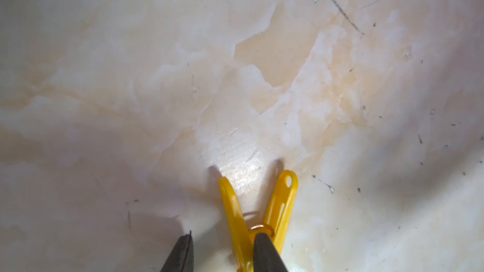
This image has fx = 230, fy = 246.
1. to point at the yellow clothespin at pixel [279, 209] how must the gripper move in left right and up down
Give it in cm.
2.9 to the right, 0.5 up
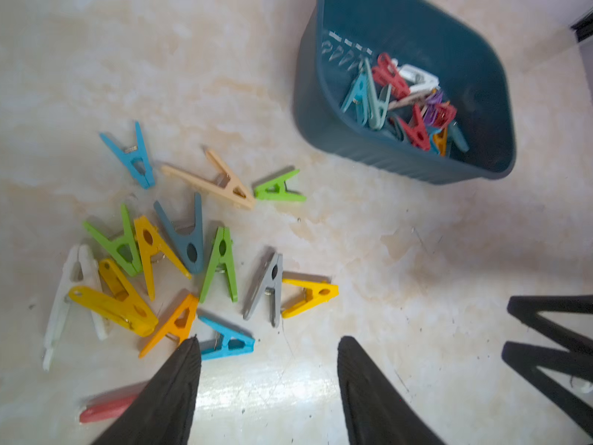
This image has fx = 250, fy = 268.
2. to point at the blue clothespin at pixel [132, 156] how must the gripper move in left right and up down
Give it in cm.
9.9 to the left, 4.0 up
